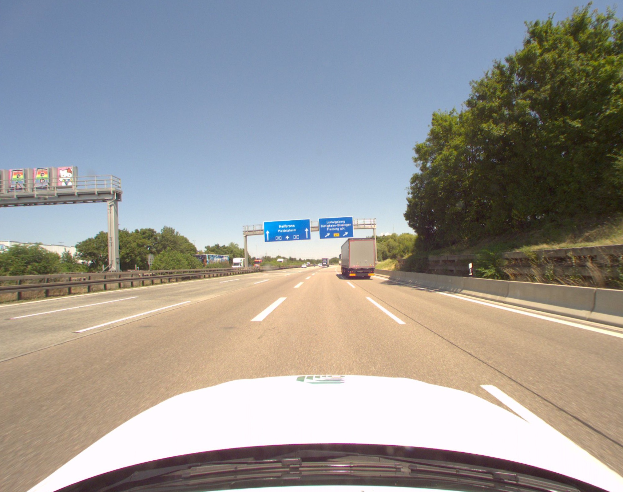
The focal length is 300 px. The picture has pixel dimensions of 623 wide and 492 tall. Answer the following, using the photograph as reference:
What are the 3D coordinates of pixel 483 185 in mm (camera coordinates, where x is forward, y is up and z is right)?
(17308, 3452, 9970)

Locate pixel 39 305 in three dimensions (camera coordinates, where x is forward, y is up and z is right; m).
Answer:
(12.24, -2.44, -11.09)

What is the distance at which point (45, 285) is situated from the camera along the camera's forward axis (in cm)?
1485

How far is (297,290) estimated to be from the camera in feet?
58.4

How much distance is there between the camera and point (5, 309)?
37.1 feet

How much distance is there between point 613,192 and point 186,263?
3141 centimetres

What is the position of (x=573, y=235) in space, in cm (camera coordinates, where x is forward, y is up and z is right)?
(1080, 35, 962)

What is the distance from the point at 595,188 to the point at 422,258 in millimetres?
12828

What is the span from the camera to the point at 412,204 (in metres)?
26.3

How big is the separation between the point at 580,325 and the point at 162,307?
41.3 feet

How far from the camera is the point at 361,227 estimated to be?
56.6 m

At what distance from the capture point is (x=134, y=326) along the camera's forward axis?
24.7ft

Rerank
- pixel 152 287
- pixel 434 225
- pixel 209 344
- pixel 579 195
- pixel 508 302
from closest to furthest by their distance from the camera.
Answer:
pixel 209 344
pixel 508 302
pixel 579 195
pixel 152 287
pixel 434 225

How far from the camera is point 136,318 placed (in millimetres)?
8774

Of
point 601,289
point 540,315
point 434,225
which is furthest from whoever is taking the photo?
point 434,225

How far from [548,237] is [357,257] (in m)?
16.8

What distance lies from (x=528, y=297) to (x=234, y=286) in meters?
17.4

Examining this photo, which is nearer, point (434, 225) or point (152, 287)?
point (152, 287)

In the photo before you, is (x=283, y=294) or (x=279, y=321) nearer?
(x=279, y=321)

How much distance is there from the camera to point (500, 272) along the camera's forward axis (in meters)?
13.1

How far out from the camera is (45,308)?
11517mm

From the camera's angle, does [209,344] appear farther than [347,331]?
No

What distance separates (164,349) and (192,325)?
2.26 m
